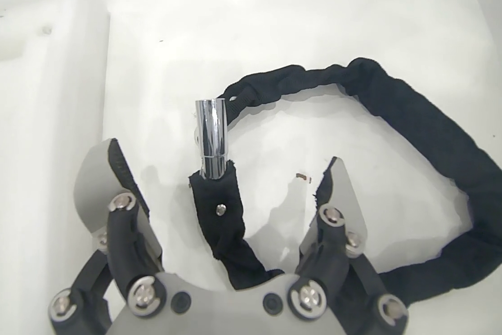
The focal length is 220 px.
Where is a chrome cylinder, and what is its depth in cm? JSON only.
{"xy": [211, 134], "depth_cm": 12.6}
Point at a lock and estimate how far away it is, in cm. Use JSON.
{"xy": [449, 144], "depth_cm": 14.0}
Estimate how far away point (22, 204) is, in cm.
12.3
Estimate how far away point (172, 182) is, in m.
0.155
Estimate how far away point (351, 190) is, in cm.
9.9
